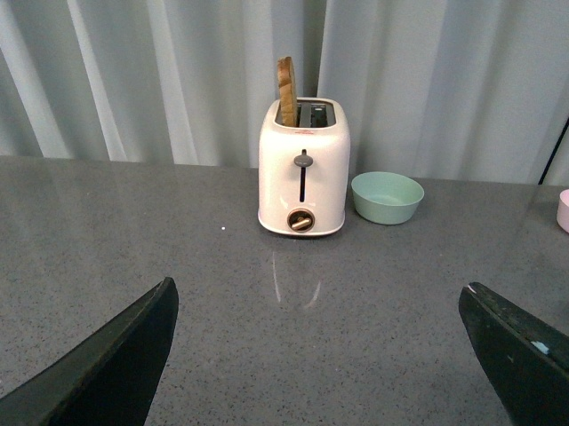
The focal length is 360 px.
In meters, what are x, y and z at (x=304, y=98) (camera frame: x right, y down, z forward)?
(0.037, -0.216, 0.640)

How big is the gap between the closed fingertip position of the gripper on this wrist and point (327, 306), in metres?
0.34

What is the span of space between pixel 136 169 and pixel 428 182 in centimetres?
62.7

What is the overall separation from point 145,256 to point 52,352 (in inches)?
6.73

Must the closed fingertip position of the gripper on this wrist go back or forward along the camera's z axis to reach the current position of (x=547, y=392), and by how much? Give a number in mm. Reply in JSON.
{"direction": "back", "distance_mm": 31}

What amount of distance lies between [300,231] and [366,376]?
0.22 meters

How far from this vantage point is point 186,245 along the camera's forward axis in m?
0.53

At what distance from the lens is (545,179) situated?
73.6 centimetres

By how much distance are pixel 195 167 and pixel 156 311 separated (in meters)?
0.73

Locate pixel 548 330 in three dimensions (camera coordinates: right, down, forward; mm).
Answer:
(57, 24, 76)

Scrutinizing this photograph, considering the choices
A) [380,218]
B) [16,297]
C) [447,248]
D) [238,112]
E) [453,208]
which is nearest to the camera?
[16,297]

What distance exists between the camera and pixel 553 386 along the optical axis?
70 mm

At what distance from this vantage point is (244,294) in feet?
1.46

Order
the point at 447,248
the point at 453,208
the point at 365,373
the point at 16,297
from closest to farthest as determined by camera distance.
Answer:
the point at 365,373 → the point at 16,297 → the point at 447,248 → the point at 453,208

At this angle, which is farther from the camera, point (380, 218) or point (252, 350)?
point (380, 218)

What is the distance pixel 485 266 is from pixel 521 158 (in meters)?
0.33

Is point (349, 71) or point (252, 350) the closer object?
point (252, 350)

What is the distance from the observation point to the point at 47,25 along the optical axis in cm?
65.4

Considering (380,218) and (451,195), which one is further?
(451,195)

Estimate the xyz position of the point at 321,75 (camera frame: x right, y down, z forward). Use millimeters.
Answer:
(66, -253, 629)

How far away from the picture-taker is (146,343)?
82 mm

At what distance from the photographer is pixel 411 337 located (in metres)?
0.39

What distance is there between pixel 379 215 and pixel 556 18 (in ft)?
1.41

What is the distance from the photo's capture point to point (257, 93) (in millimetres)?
675

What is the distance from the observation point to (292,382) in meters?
0.34

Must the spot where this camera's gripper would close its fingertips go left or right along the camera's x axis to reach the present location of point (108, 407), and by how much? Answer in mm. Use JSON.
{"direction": "left", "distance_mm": 43}

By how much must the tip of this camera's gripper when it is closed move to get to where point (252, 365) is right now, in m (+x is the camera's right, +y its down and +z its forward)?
(-0.040, 0.127, 0.255)
